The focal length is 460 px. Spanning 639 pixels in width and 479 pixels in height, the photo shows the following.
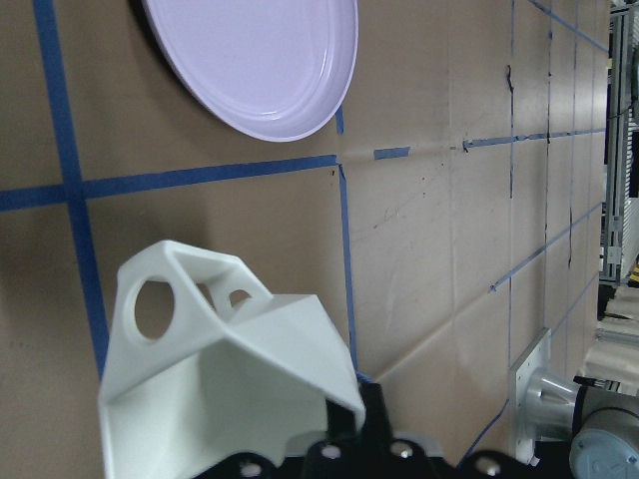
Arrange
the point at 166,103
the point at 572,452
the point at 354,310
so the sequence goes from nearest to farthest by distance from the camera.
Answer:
the point at 166,103, the point at 354,310, the point at 572,452

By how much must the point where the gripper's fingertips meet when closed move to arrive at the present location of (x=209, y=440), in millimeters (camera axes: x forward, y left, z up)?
(43, 62, -31)

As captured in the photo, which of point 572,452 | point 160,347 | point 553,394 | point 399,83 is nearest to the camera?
point 160,347

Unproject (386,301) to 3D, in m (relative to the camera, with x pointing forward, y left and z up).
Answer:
(0.507, -0.069, -0.069)

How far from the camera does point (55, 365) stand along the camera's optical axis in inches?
9.62

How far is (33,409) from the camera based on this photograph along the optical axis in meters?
0.238

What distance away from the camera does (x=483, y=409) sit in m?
0.775

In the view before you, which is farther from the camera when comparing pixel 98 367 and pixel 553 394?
pixel 553 394

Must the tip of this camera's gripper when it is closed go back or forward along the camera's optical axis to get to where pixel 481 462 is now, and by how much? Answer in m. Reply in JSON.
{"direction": "back", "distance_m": 0.055}

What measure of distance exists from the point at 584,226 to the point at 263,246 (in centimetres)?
129.7

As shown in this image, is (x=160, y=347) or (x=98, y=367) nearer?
(x=160, y=347)

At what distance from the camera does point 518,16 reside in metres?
0.776

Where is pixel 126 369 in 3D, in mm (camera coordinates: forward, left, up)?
(147, 63, -42)

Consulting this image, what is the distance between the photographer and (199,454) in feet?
0.637

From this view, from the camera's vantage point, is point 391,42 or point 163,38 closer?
point 163,38

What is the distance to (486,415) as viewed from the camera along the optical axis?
2.593 ft

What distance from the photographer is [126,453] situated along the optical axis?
0.504 feet

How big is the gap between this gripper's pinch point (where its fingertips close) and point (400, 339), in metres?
0.389

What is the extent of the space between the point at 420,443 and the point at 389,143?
40.2 centimetres

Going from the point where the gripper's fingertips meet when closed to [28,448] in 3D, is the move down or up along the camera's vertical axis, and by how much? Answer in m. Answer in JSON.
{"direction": "down", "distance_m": 0.050}

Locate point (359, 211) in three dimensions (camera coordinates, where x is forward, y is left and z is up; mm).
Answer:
(454, -36, 27)

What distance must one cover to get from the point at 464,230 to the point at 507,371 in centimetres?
36.3

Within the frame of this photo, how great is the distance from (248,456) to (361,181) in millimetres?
366

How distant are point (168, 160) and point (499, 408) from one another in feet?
2.568

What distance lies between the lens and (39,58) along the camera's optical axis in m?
0.228

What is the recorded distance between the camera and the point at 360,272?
46.2 cm

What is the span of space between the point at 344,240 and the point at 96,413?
251 mm
